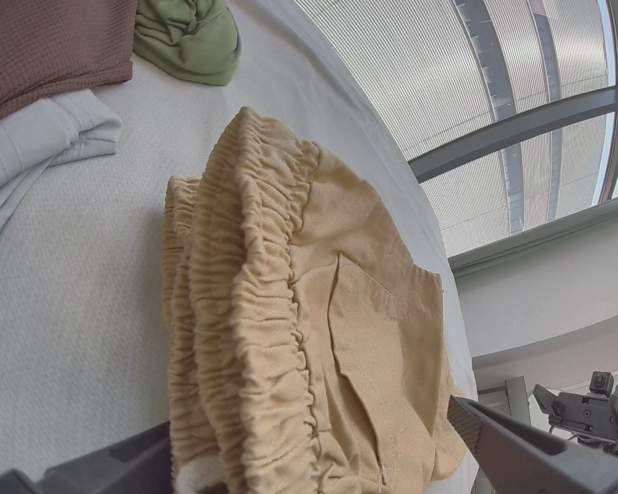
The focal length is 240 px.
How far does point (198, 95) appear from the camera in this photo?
0.142 meters

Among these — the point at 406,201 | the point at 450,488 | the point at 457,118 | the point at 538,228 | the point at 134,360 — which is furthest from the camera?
the point at 538,228

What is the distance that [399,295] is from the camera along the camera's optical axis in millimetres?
226

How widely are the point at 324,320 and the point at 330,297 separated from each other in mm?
15

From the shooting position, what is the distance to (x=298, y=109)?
0.252 meters

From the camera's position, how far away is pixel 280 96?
231 mm

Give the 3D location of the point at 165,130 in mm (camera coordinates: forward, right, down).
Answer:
(114, -78, -65)

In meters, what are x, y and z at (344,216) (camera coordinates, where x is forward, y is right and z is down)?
(0.113, 0.017, -0.015)

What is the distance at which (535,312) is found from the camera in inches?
50.58

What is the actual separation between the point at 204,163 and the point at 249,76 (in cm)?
13.5

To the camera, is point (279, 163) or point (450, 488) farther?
point (450, 488)

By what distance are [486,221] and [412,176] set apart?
99.3 cm

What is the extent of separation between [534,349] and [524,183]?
4.543ft

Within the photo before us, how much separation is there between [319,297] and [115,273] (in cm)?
8.7

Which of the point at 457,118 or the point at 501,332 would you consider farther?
the point at 501,332

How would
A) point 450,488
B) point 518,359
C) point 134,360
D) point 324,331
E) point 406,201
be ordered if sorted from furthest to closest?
1. point 518,359
2. point 406,201
3. point 450,488
4. point 324,331
5. point 134,360

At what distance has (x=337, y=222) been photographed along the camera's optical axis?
0.358ft

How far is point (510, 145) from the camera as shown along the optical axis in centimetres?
103.7

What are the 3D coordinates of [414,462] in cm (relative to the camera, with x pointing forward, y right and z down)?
(11.4, 7.4, 15.3)

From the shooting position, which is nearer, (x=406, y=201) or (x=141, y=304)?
(x=141, y=304)

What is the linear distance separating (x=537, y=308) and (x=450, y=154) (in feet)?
4.519

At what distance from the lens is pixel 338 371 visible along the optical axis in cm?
10.2

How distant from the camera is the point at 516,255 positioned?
1.521m
